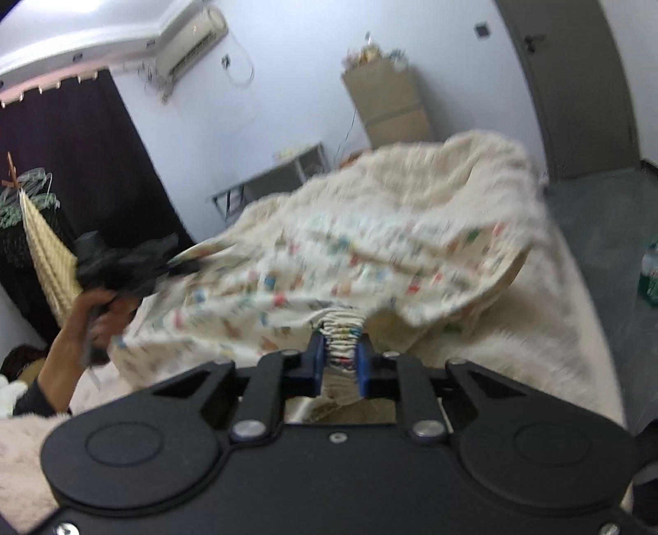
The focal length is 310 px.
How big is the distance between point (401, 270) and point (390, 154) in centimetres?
60.4

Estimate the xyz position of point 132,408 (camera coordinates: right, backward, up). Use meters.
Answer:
(-0.048, -0.053, -0.032)

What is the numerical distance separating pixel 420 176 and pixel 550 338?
604 millimetres

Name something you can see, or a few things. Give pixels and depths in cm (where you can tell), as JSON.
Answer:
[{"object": "floor", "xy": [609, 231]}, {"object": "grey desk", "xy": [280, 173]}, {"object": "dark curtain", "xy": [74, 165]}, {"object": "brown cabinet", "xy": [391, 103], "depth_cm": 152.0}, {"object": "fluffy cream bed blanket", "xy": [473, 181], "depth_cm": 62.3}]

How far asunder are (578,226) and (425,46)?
4.723 feet

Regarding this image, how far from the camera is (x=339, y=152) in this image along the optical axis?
2.203 meters

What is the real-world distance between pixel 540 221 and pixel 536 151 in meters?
1.695

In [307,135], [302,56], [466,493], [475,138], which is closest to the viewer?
[466,493]

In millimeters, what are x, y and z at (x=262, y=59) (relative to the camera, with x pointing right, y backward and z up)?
(-619, -1965, 1687)

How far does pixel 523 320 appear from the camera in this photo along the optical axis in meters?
0.269

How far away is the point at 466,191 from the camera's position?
62.0cm

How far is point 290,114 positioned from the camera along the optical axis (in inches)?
85.36

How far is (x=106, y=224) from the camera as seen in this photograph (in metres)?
1.633

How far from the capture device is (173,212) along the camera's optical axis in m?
2.322

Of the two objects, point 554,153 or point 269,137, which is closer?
point 554,153

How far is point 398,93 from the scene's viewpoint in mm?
1475

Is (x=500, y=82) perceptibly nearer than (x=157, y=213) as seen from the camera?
Yes

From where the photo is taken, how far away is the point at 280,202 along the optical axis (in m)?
1.505
